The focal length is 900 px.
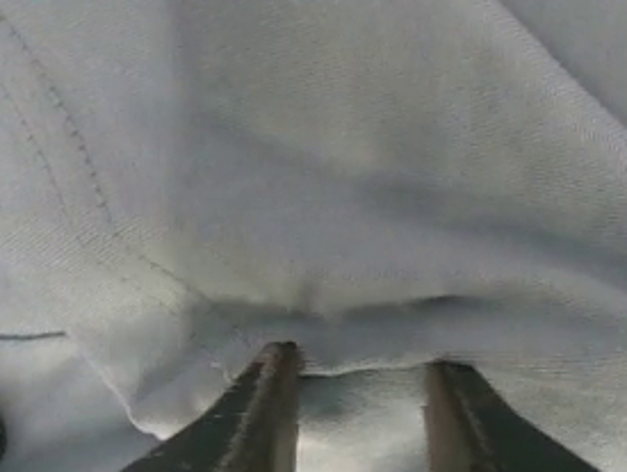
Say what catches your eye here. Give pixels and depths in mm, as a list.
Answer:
- shirt [361,470]: 156 mm

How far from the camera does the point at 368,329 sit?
0.464ft

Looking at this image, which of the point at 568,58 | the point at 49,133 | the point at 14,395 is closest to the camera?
the point at 568,58

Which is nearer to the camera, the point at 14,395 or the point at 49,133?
the point at 49,133

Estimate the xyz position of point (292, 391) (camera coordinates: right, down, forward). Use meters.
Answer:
(-0.003, 0.023, 0.134)

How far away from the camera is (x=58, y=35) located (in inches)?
5.55

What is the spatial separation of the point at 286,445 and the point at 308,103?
50 mm

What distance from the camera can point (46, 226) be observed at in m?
0.150

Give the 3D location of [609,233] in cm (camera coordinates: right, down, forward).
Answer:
(4.3, 0.0, 12.7)

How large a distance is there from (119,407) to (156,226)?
3.8 cm

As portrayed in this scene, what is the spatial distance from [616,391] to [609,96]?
44 mm

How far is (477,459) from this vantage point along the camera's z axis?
93 millimetres

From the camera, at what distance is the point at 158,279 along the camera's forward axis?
5.87 inches

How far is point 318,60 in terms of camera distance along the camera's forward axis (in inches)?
5.11

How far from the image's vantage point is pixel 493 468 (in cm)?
9.0

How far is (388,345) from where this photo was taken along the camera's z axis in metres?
0.140

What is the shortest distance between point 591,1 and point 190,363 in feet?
0.285
